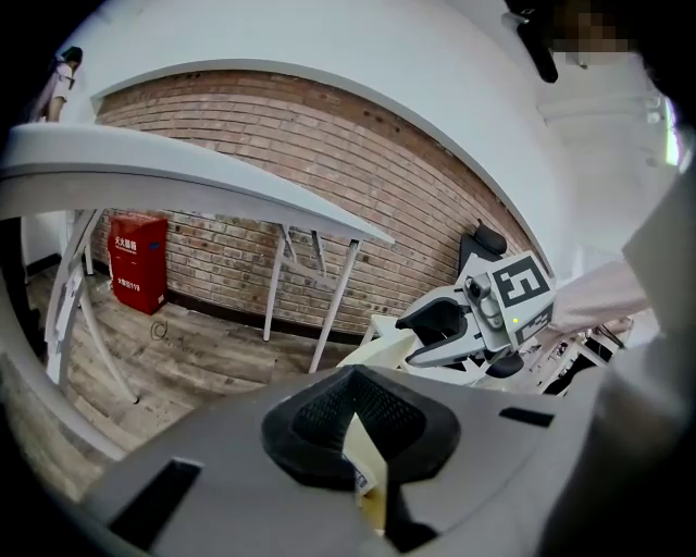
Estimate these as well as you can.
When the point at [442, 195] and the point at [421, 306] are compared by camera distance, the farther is the point at [442, 195].
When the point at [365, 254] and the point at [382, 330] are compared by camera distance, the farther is the point at [365, 254].
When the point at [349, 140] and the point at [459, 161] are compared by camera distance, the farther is the point at [459, 161].
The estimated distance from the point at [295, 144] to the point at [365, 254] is 68.6 centimeters.
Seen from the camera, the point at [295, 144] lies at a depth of 64.1 centimeters.
